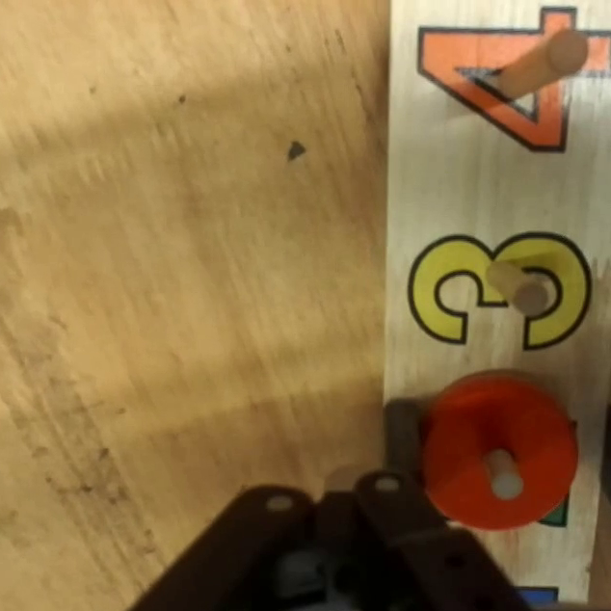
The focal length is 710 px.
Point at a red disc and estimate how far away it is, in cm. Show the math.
Pixel: (495, 412)
Edge pixels: (500, 374), (500, 529)
Span in pixels = 529 - 374 = 155 px
Physical span ≈ 3.6 cm
Distance = focal length * physical span / span in pixels = 710 * 3.6 / 155 = 16.5 cm
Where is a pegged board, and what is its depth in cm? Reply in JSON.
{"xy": [509, 174], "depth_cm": 16.1}
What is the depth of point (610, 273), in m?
0.166
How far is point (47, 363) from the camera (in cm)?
17.7
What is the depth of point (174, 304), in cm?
17.3
